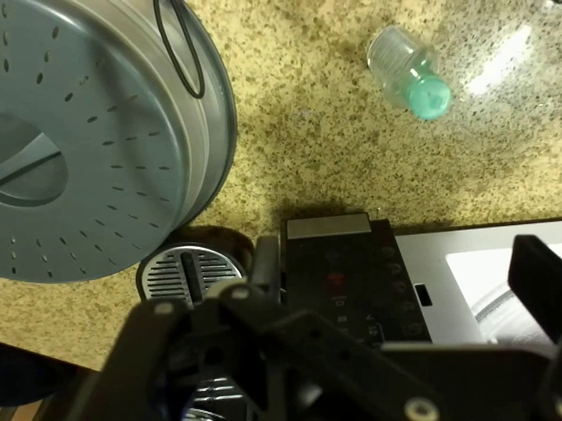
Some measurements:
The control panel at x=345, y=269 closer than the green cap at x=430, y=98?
no
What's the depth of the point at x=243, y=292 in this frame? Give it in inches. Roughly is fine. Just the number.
5
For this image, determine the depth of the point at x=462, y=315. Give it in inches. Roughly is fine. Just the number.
12
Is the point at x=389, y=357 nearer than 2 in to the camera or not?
no
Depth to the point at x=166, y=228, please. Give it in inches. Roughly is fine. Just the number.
12
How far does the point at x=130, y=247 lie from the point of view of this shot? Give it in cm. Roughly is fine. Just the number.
32
